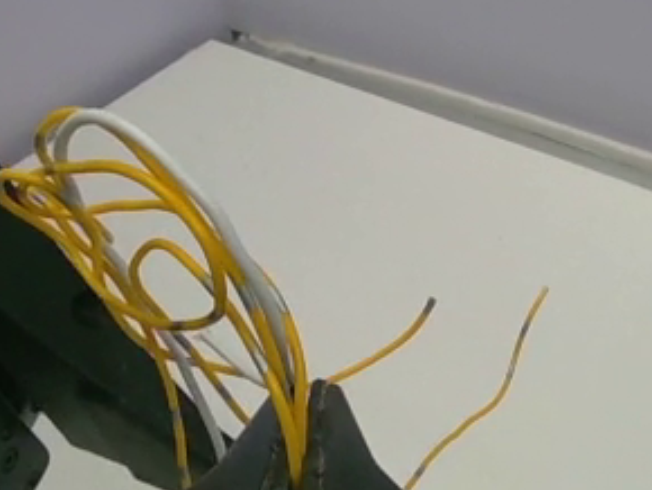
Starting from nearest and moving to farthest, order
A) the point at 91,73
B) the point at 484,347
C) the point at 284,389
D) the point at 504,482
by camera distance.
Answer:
the point at 284,389 < the point at 504,482 < the point at 484,347 < the point at 91,73

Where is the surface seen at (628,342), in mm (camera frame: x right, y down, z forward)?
(188, 61, 547)

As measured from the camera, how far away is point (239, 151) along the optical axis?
756mm

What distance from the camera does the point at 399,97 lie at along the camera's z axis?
81.9 cm

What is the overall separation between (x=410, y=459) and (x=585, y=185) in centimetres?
27.6

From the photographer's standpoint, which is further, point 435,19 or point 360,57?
point 360,57

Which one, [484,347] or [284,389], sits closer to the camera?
[284,389]

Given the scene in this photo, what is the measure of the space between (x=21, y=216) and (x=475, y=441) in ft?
1.234

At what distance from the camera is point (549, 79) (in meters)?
0.722

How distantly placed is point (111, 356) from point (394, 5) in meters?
0.649

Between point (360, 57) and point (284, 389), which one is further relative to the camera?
point (360, 57)

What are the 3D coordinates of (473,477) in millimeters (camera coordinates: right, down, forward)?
(82, 130, 489)

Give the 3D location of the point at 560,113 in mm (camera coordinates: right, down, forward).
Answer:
(193, -107, 733)

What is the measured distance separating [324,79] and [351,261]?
254 mm

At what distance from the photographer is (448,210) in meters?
0.666

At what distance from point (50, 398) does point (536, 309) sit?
0.424m

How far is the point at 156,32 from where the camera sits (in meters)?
0.885

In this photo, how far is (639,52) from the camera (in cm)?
65.3

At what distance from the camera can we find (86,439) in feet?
0.723

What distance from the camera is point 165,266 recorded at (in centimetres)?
65.6

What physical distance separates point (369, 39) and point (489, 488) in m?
0.482

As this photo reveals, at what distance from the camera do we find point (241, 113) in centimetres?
80.3

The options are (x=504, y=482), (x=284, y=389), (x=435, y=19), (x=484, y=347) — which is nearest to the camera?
(x=284, y=389)
